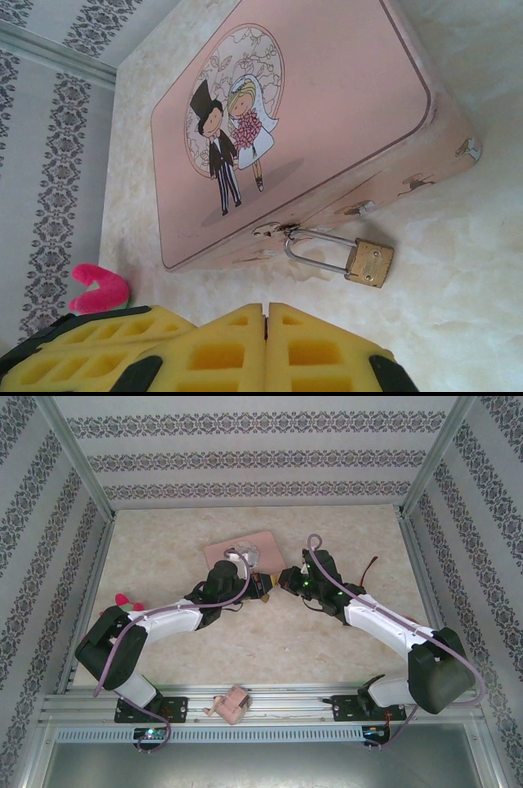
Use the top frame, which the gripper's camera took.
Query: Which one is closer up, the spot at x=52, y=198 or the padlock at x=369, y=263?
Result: the padlock at x=369, y=263
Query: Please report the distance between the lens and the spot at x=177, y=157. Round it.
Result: 29 centimeters
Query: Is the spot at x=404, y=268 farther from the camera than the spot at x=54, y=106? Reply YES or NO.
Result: NO
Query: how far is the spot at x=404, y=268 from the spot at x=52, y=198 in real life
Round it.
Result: 68 centimeters
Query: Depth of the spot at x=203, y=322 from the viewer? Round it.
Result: 37 centimeters
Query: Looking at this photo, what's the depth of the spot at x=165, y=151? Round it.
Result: 31 centimeters
